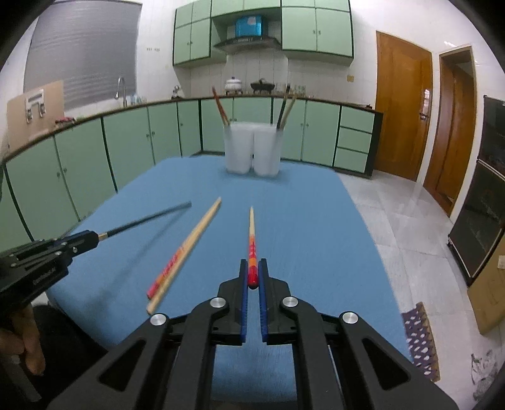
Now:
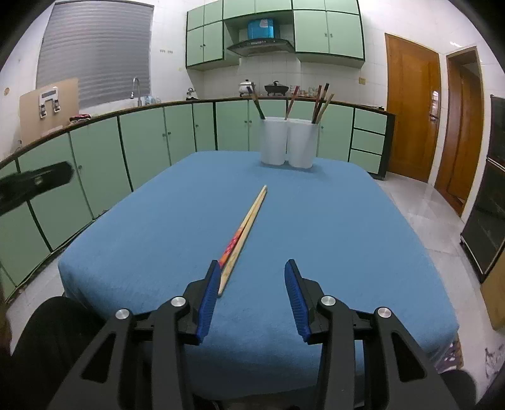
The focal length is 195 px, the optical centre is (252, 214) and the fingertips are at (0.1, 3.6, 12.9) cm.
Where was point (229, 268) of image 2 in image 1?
[163, 290]
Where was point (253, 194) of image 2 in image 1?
[207, 207]
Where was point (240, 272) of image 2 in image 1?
[175, 292]
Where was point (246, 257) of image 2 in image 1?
[184, 276]
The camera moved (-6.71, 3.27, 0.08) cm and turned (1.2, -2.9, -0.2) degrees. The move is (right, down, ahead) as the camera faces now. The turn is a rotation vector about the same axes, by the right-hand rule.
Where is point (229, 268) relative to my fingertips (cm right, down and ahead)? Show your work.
Match in image 1: (163, 290)
Lens distortion: too large to triangulate
Depth: about 19.9 cm
Right of the camera: about -2.4 cm
Down from the camera: about 5.7 cm
Offset = (right, down, depth) - fingertips = (-2.4, 5.7, 19.9) - (0.1, 3.6, 12.9) = (-2.5, 2.1, 7.0) cm
If I closed now, would that point be between the fingertips? no
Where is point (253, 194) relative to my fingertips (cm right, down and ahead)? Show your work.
Match in image 1: (207, 207)
Lens distortion: small
With the camera's turn undone = (207, 207) rotated by (-1.2, 2.9, 0.2) degrees = (217, 211)
Parallax in x = 217 - 253 = -36 px
Pixels from centre = 217 - 252 = -35 px
Depth = (focal length * move right - pixels from centre * move ahead) / parallax = (195 * (-6.71) - (-35) * 0.08) / (-36) = (-1308.45 - (-2.8)) / (-36) = -1305.65 / (-36) = 36.3 cm
Right of the camera: about 0.2 cm
Down from the camera: about -3.9 cm
Offset = (right, down, depth) - fingertips = (0.2, -3.9, 36.3) - (0.1, 3.6, 12.9) = (0.1, -7.5, 23.4) cm
If I closed now, would that point be between the fingertips? no
